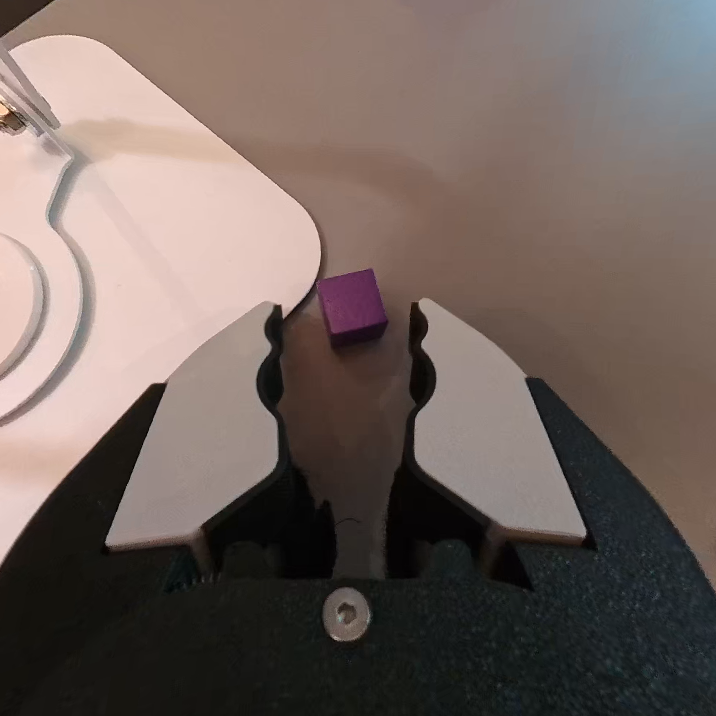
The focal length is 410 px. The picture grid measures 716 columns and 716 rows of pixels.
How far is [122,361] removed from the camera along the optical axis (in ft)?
0.462

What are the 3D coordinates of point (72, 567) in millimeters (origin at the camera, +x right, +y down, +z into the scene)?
(-41, 30, 60)

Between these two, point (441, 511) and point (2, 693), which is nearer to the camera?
point (2, 693)

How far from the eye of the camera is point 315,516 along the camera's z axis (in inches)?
5.48

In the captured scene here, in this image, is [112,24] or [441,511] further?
[112,24]

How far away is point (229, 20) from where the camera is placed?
17.7 cm

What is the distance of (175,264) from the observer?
149 millimetres

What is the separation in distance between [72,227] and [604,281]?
0.685ft

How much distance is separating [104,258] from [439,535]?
14.8 centimetres

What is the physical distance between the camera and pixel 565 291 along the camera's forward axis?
0.530ft

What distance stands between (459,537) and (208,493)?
4.3cm

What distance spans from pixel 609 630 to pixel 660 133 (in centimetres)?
21.2

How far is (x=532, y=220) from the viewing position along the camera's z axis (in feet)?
0.547

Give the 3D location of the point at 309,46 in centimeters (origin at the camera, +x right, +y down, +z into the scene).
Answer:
(-2.2, -14.4, 17.7)

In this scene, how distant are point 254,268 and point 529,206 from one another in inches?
4.57

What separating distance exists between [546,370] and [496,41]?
157mm

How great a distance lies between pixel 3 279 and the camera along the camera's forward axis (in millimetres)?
135

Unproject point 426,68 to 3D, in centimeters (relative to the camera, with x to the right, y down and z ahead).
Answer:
(3.2, -13.4, 17.8)

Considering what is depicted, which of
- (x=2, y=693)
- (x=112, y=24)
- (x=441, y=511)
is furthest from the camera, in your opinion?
(x=112, y=24)

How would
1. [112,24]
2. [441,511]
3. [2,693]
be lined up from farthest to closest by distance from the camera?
[112,24] > [441,511] > [2,693]

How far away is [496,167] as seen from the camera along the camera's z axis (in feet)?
0.560

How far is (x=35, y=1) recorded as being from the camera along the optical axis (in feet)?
0.564
